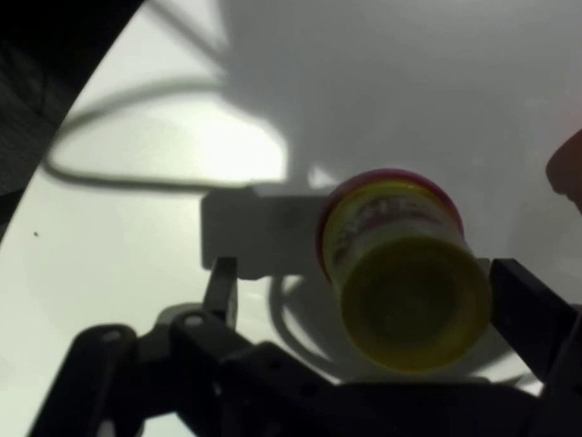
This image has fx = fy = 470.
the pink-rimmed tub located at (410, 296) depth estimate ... 12 cm
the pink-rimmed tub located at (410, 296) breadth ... 4 cm
